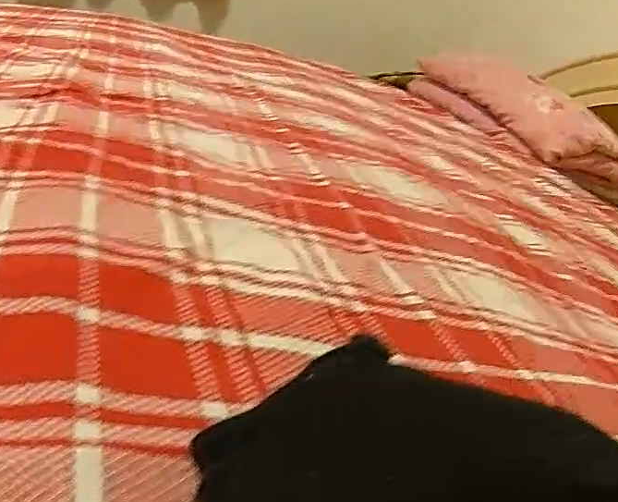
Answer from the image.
farther of the point at (386, 143) and the point at (205, 464): The point at (386, 143).
the point at (564, 348) depth (from camera): 32 cm.
distance camera to the point at (615, 421): 26 cm.
the point at (90, 325) z-depth: 18 cm.
proximity winner the point at (97, 251) vs the point at (20, 178): The point at (97, 251).
direct distance the point at (90, 325)–the point at (205, 464): 8 cm.
